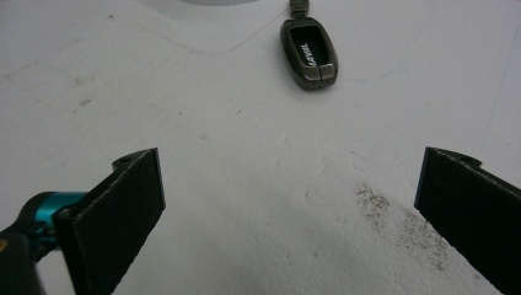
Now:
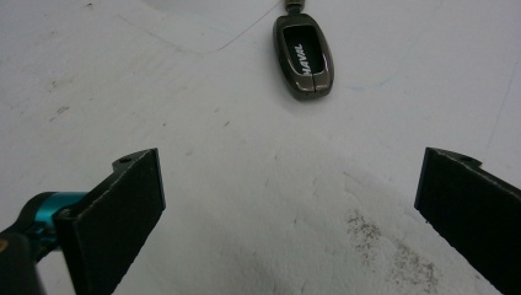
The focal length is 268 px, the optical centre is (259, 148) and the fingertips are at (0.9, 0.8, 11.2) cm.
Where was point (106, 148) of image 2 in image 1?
[125, 134]
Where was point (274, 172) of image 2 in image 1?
[285, 152]
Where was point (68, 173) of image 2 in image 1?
[89, 156]
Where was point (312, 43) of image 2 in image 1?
[317, 42]
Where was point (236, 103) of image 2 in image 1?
[247, 94]
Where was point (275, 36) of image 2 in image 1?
[283, 36]
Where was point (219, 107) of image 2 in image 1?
[231, 98]
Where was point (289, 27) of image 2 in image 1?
[295, 28]
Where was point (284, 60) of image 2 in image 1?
[291, 55]
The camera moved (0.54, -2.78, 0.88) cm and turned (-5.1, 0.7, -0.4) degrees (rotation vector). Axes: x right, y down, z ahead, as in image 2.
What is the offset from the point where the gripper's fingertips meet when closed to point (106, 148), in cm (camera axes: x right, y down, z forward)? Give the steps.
Same point in image 1: (125, 134)
Lens distortion: small
With the camera's turn undone = (125, 134) rotated by (5.1, -0.7, 0.4) degrees = (120, 109)
Disparity in y = 109 - 148 = -39 px
Pixels from centre = 109 - 148 = -39 px
Depth = (focal length * move down - pixels from centre * move ahead) / disparity = (268 * (-2.78) - (-39) * 0.88) / (-39) = (-745.04 - (-34.32)) / (-39) = -710.72 / (-39) = 18.2 cm
Right of the camera = (x - centre x) * depth / focal length = (106 - 259) * 18.2 / 268 = -10.4 cm
Down from the camera = (y - centre y) * depth / focal length = (148 - 148) * 18.2 / 268 = 0.0 cm
From the fingertips = (right, down, depth) - fingertips = (-10.4, 0.0, 18.2) - (0.9, 0.8, 11.2) = (-11.3, -0.8, 7.0) cm
Between the fingers? no
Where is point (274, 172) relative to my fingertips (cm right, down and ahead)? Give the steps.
Same point in image 1: (285, 152)
Lens distortion: small
With the camera's turn undone = (285, 152) rotated by (5.1, -0.7, 0.4) degrees = (282, 128)
Disparity in y = 128 - 172 = -44 px
Pixels from centre = 128 - 148 = -20 px
Depth = (focal length * move down - pixels from centre * move ahead) / disparity = (268 * (-2.78) - (-20) * 0.88) / (-44) = (-745.04 - (-17.6)) / (-44) = -727.44 / (-44) = 16.5 cm
Right of the camera = (x - centre x) * depth / focal length = (274 - 259) * 16.5 / 268 = 0.9 cm
Down from the camera = (y - centre y) * depth / focal length = (172 - 148) * 16.5 / 268 = 1.5 cm
From the fingertips = (right, down, depth) - fingertips = (0.9, 1.5, 16.5) - (0.9, 0.8, 11.2) = (0.0, 0.7, 5.3) cm
Between the fingers? no
